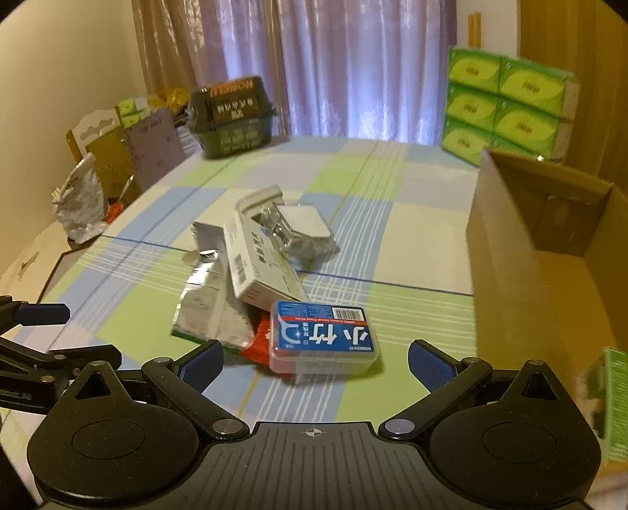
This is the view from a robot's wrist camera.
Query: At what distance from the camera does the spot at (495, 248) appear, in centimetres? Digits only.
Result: 22.1
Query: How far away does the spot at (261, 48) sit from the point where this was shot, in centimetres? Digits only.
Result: 115.7
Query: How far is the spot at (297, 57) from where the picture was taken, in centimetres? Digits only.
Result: 119.5
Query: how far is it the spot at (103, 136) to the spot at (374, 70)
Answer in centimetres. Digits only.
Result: 130.3
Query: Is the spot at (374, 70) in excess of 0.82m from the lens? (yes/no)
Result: yes
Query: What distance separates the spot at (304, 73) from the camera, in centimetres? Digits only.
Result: 125.8
